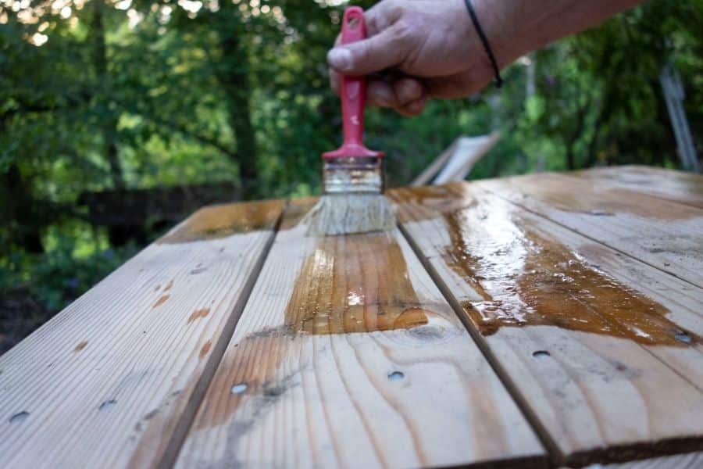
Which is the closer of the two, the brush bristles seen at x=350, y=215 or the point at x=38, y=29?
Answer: The brush bristles seen at x=350, y=215
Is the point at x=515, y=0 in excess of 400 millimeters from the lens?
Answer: Yes
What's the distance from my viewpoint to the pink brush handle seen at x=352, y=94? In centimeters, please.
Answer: 73.8 centimeters
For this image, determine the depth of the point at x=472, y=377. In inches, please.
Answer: 15.8 inches
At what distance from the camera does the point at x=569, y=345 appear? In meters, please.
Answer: 0.417 meters
